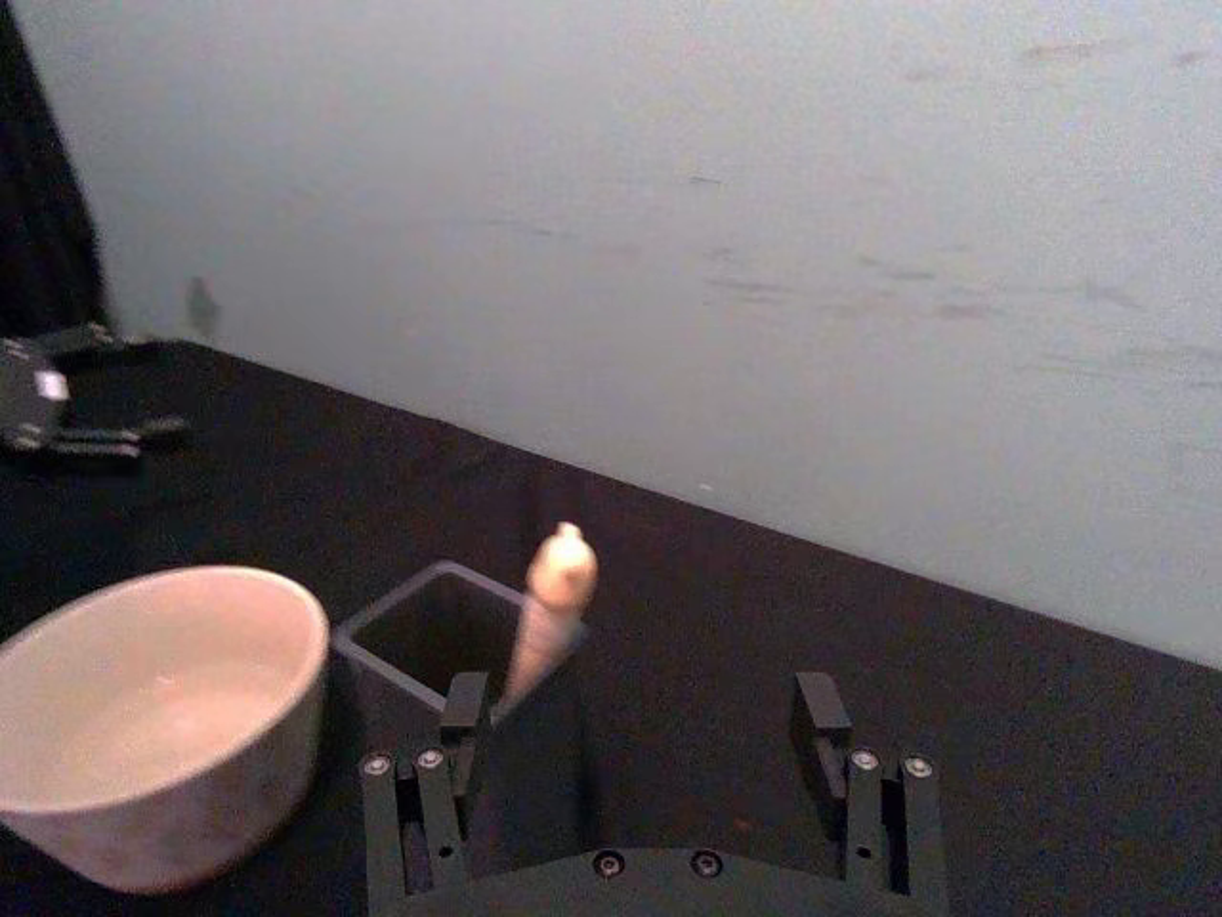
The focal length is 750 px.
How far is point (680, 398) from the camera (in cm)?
51.9
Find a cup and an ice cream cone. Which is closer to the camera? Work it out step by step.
Cup: at (155, 717), depth ≈ 34.1 cm
Ice cream cone: at (550, 612), depth ≈ 21.5 cm
Compare the depths: 21.5 < 34.1
Answer: ice cream cone
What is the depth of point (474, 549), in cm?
48.6
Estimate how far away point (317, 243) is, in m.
0.672
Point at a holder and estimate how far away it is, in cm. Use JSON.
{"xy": [424, 631], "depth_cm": 26.1}
